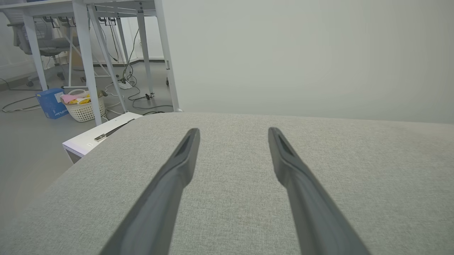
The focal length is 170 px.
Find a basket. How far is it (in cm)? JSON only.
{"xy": [81, 111], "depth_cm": 120.4}
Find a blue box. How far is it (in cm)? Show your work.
Location: (54, 108)
Edges: (48, 89), (57, 118)
Apparent span = √((57 − 48)² + (118 − 89)²) = 30 px
Physical span ≈ 22.3 cm
Distance = focal length × physical span / apparent span = 170 × 22.3 / 30 = 126.4 cm
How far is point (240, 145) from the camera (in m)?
0.344
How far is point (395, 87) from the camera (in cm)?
58.1
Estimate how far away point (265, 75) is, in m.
0.648
